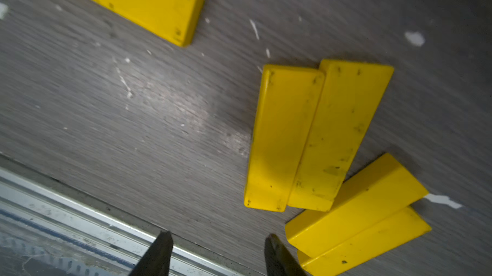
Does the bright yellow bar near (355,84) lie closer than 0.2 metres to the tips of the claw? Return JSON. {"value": true}
